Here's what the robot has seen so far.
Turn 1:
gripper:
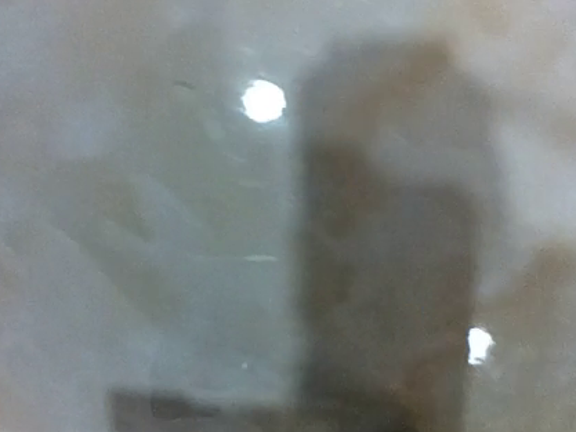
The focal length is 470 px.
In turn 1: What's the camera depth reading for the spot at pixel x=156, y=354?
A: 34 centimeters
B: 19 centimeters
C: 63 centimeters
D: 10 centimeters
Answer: D
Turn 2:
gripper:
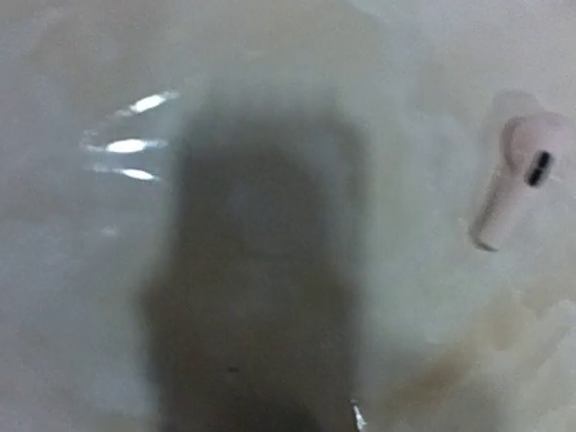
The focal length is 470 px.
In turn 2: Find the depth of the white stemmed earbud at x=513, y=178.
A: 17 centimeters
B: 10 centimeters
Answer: B
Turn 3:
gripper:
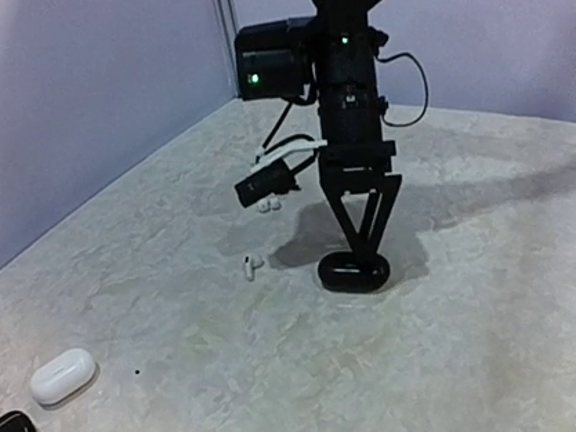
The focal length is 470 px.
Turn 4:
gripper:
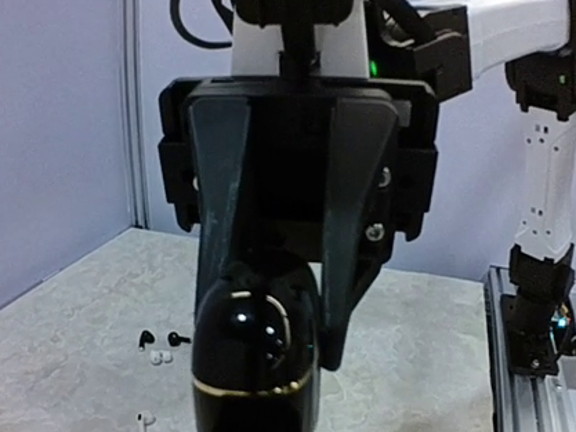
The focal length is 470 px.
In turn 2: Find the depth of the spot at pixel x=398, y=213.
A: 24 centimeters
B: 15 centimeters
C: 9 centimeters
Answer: C
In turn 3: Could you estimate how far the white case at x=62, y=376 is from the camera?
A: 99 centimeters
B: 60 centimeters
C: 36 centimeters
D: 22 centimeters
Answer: C
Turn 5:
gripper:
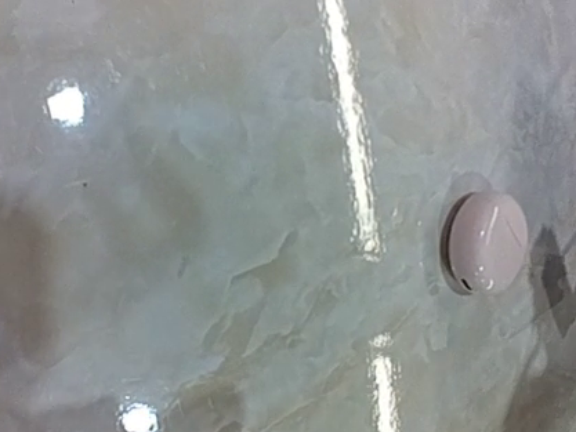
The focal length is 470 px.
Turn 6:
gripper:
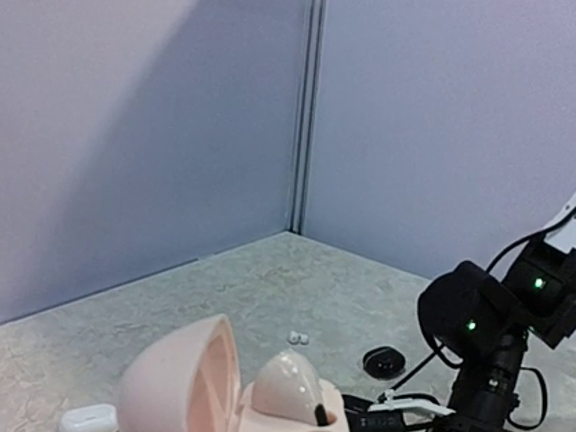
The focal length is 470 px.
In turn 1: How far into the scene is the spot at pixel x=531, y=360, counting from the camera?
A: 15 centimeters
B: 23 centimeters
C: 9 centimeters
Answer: C
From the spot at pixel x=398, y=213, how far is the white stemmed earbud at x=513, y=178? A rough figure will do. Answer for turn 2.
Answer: 3 centimeters
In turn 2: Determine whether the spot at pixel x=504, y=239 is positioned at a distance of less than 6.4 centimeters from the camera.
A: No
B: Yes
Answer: A
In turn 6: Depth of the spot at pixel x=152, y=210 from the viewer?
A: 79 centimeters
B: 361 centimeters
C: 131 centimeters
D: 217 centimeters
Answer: A
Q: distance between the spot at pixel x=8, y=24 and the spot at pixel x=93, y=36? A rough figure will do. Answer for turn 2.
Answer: 2 centimeters
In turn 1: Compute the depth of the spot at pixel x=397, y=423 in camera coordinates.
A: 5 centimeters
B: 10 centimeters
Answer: B
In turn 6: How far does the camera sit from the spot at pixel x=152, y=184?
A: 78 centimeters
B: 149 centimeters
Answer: A
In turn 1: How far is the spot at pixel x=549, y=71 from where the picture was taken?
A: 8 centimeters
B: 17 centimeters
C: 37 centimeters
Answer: A
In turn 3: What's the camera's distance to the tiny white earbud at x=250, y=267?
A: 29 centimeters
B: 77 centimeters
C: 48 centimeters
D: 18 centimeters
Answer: C
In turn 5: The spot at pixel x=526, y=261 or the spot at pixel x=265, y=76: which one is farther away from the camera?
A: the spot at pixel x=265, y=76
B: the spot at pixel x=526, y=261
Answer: B
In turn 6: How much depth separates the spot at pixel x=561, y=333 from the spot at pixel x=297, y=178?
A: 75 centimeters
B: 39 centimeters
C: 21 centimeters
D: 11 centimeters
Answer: A
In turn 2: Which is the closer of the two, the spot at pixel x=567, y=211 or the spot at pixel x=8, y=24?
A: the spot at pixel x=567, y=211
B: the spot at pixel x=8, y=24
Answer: B
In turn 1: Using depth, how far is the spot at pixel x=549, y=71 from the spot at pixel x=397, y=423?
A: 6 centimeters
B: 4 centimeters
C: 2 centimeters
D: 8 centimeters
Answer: D
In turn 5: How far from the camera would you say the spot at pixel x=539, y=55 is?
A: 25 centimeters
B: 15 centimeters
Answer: A
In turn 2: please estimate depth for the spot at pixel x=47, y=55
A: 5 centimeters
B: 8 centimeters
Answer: B
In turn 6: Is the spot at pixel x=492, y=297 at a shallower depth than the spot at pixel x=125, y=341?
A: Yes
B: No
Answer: A
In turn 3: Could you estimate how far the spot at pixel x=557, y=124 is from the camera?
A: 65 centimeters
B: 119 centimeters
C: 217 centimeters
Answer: A
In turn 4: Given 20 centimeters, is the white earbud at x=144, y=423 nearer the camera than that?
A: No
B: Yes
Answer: A
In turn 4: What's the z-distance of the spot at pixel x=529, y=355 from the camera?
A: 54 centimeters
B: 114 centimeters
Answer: A
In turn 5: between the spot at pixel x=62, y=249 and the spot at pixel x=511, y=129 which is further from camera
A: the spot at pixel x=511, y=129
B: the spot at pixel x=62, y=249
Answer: A
